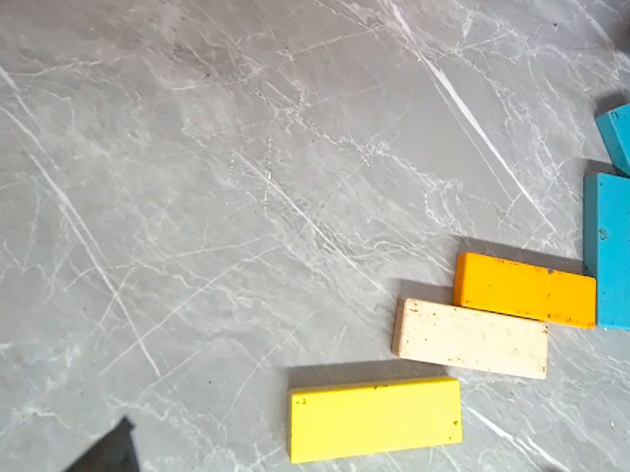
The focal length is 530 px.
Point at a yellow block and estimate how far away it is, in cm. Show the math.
Position in the image: (386, 416)
Edges: (291, 427), (461, 411)
Size in pixels = √((461 - 291)² + (427 - 411)²) = 171 px
True size ≈ 8.7 cm
Distance from the camera = focal length · true size / size in pixels = 530 · 8.7 / 171 = 27.0 cm
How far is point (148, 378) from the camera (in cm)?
24.9
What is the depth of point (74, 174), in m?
0.258
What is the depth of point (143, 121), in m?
0.272
